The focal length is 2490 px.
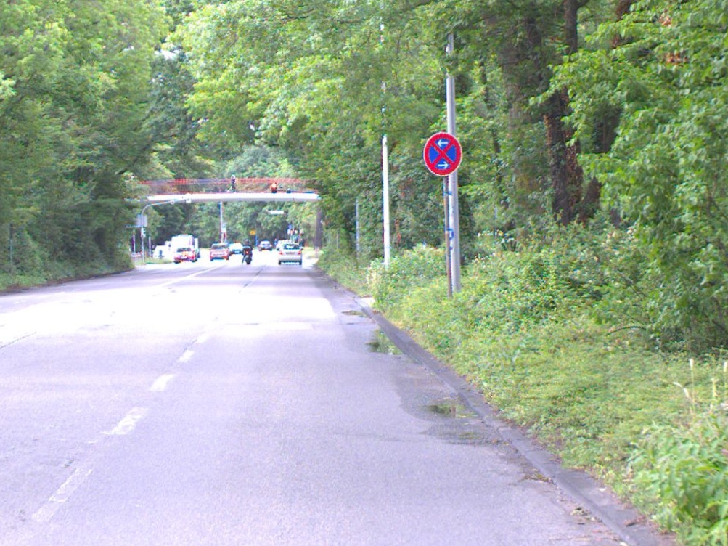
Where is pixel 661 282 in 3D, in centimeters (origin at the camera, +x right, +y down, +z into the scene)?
(251, 8, 2105)

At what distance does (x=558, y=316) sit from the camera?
25506 millimetres

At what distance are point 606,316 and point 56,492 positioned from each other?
10.6 meters

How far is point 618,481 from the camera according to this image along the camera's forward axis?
14592mm

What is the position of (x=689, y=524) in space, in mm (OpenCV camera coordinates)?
(1462, 1120, 11187)

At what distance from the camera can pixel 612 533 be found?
1283 centimetres

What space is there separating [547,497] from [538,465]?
232 centimetres

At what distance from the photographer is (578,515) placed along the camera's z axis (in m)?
13.7

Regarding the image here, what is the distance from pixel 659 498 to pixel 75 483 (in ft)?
13.3

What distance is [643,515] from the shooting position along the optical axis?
42.7 ft

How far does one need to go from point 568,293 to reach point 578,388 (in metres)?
7.34

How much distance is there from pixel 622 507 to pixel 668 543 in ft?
5.20

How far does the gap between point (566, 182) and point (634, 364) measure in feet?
51.4

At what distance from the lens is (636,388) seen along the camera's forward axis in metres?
17.6

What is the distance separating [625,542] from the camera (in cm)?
1243

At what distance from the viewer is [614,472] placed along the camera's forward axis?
49.7ft

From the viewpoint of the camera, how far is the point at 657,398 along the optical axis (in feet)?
54.5

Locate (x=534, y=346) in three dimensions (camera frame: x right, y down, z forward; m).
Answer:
(1.47, 0.63, 21.45)
